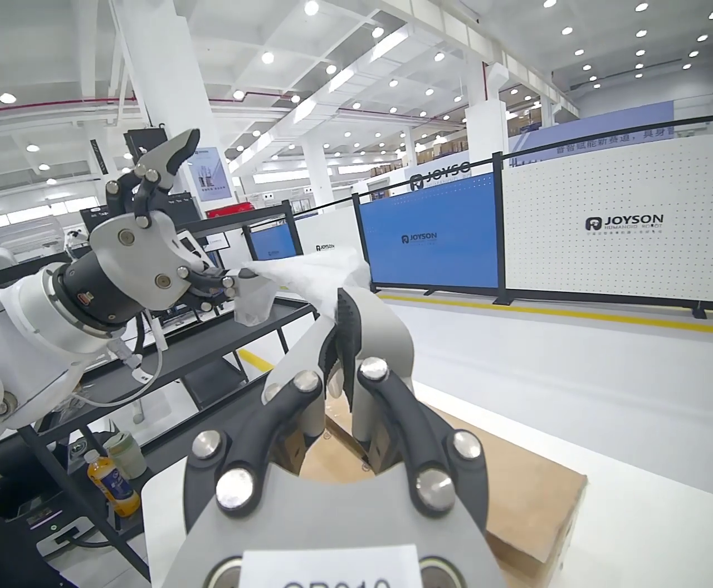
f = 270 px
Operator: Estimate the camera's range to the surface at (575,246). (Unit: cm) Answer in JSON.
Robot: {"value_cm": 182.3}
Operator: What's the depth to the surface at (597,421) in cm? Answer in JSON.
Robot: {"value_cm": 102.0}
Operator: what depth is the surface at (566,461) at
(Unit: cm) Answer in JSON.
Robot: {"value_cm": 37.3}
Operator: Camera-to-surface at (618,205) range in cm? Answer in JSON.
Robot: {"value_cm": 156.4}
